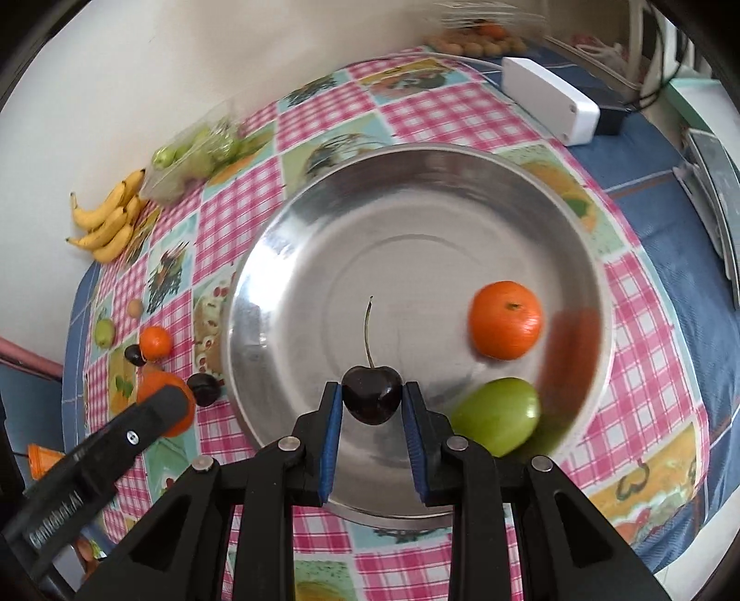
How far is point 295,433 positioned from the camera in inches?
3.35

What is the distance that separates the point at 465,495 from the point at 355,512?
0.264 feet

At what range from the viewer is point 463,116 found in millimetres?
206

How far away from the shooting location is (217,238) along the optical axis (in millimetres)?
259

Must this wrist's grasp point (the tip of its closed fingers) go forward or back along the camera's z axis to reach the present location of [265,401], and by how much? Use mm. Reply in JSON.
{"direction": "forward", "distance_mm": 34}

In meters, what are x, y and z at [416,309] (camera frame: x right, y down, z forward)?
(0.029, -0.005, 0.168)

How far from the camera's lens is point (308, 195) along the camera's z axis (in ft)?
0.615

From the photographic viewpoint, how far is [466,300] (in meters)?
0.159

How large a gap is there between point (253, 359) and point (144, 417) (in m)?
0.090

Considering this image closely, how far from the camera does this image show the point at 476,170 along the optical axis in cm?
15.7

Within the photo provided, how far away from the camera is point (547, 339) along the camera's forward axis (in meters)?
0.133

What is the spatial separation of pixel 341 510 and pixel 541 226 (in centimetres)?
18.9

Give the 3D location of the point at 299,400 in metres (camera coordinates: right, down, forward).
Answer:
(-0.044, 0.053, 0.172)

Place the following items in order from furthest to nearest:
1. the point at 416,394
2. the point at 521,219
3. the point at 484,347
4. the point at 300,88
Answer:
the point at 300,88, the point at 521,219, the point at 484,347, the point at 416,394

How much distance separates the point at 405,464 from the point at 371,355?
67 millimetres

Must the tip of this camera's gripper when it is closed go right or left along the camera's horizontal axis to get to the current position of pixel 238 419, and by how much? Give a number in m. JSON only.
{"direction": "left", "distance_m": 0.078}

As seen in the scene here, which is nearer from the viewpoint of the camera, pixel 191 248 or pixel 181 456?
pixel 181 456

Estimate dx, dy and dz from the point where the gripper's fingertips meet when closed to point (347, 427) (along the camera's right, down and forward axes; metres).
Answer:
(-0.014, 0.029, 0.029)

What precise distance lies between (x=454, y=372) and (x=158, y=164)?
1.634ft

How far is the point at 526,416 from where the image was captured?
10.4cm

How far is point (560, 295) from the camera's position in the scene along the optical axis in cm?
13.3

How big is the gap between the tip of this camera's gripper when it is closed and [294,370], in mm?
72

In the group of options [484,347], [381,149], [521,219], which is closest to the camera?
[484,347]

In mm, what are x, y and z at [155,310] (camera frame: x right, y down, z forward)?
(-253, -8, 266)

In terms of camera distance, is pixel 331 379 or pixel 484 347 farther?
pixel 331 379

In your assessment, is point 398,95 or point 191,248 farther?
point 191,248

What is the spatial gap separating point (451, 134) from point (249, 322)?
0.741 feet
